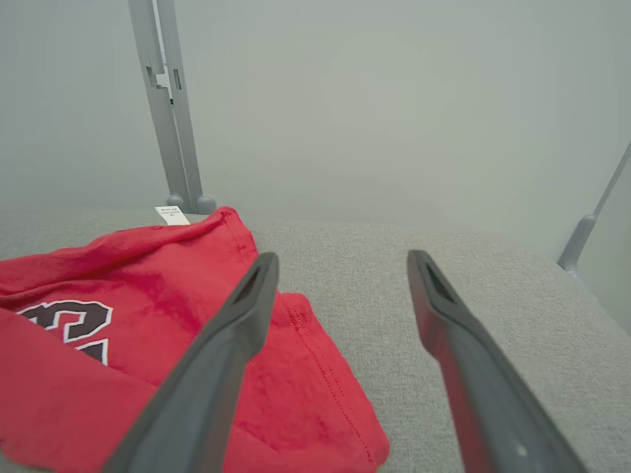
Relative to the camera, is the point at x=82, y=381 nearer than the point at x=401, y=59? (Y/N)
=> Y
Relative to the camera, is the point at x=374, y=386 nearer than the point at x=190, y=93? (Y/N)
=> Y
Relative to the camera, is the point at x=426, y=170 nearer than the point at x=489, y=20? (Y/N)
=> N
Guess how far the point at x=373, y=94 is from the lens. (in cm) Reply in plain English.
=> The depth of the point at x=373, y=94 is 62.5 cm.
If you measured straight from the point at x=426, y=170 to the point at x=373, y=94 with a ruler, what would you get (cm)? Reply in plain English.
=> The point at x=373, y=94 lies at a distance from the point at x=426, y=170 of about 20.3 cm.
